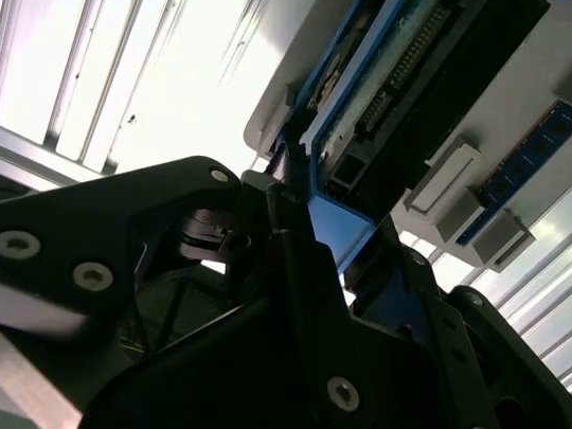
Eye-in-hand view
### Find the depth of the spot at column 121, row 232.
Roughly 3.0 inches.

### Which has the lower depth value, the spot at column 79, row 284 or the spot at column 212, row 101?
The spot at column 79, row 284.

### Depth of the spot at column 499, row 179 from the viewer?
Roughly 10.5 inches.

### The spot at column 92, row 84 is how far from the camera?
Roughly 10.3 inches.

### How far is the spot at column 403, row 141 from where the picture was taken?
Roughly 4.2 inches.

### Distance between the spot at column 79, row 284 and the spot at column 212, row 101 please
Roughly 8.5 inches.

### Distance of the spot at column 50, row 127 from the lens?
Roughly 10.9 inches.

